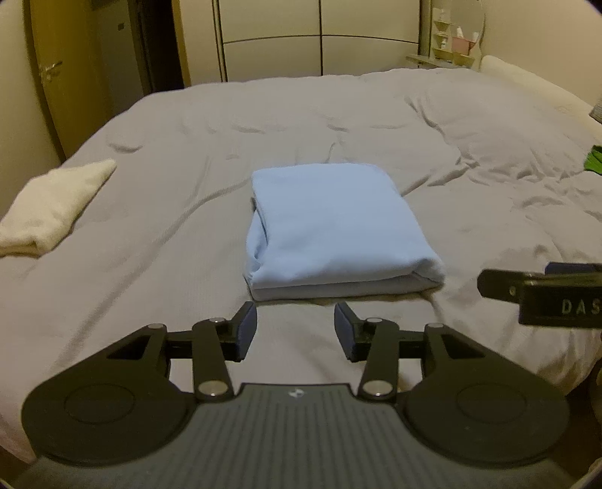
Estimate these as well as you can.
I'm wondering whether the pale blue soft fabric garment is less wide than 100 millimetres.
A: Yes
B: No
B: No
What's the range from the camera to the pale blue soft fabric garment?
A: 769 millimetres
B: 326 millimetres
C: 500 millimetres
B: 326 millimetres
